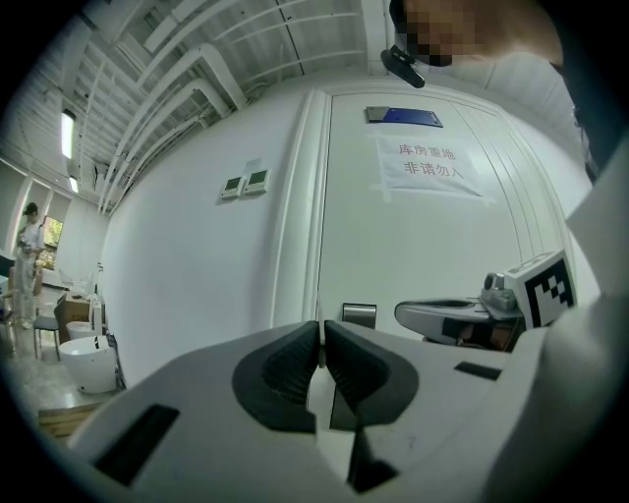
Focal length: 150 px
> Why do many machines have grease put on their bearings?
Grease reduces friction and wear so that the moving parts turn smoothly.
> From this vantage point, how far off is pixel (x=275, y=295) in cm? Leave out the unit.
31.3
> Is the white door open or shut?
It is shut.
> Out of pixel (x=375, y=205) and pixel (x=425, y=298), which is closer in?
pixel (x=425, y=298)
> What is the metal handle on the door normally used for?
It is used to unlatch the door and pull or push it open.
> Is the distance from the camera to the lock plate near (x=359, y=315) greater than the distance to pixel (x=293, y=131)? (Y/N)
N
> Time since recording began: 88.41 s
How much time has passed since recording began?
88.41 s
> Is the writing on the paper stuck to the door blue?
No, the writing on the paper is red.
